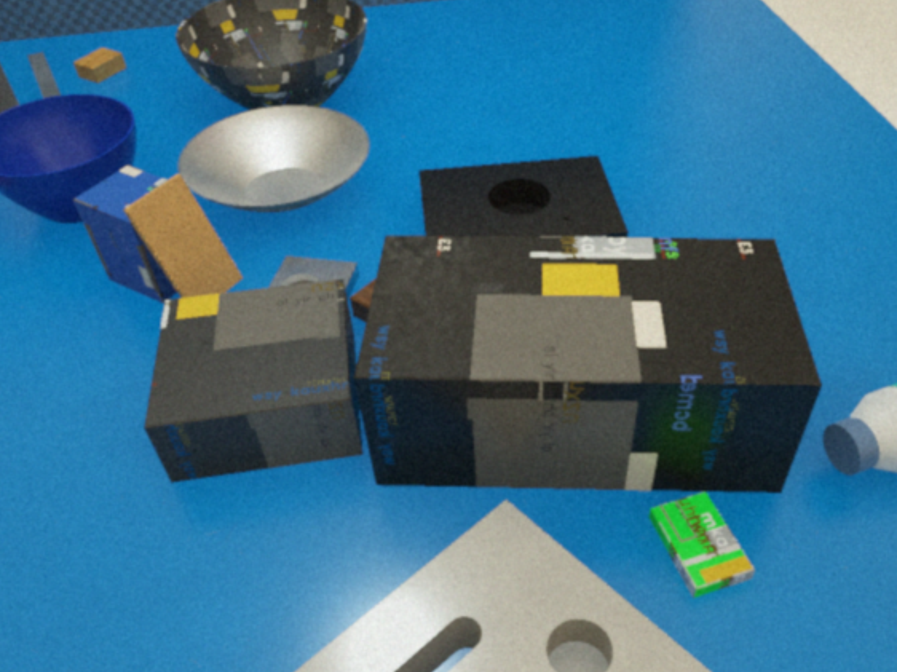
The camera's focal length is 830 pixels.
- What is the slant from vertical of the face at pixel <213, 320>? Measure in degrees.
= 90
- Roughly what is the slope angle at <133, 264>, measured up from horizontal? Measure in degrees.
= 90
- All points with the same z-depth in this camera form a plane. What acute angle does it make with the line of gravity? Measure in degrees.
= 43
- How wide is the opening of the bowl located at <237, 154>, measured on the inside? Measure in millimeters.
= 148
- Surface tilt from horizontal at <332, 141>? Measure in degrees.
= 38
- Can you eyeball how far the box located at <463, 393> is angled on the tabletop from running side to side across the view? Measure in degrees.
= 5
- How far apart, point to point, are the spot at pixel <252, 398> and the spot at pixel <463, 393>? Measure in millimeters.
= 125
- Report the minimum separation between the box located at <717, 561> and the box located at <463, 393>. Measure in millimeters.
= 6
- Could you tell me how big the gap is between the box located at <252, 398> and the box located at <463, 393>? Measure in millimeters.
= 11
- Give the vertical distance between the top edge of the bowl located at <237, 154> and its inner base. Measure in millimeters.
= 35
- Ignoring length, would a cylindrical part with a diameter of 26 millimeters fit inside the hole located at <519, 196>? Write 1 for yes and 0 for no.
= 1
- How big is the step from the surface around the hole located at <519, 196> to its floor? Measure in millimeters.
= 23
